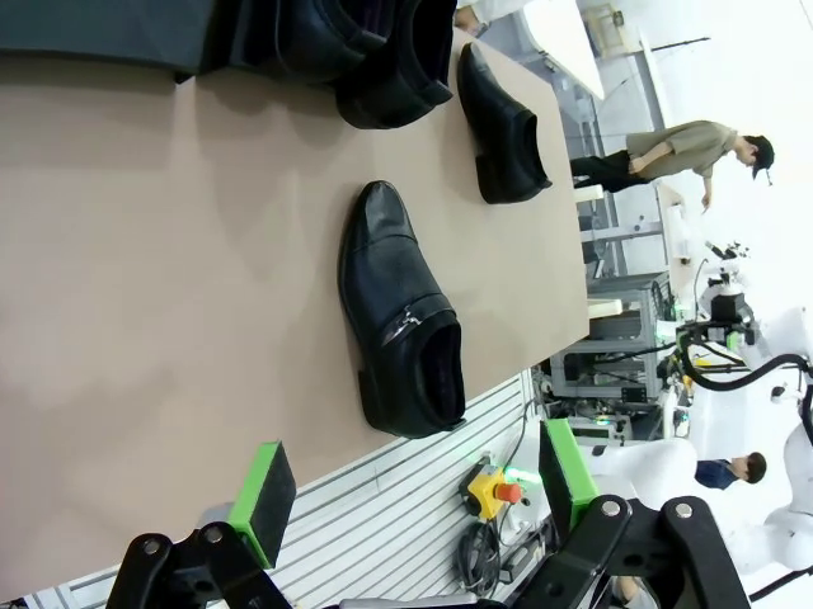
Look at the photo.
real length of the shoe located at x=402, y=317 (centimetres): 26.8
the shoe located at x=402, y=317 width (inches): 4.0
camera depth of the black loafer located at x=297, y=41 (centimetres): 28.8
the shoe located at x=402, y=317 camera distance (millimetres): 440
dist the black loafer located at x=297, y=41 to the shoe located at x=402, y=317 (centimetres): 26.3
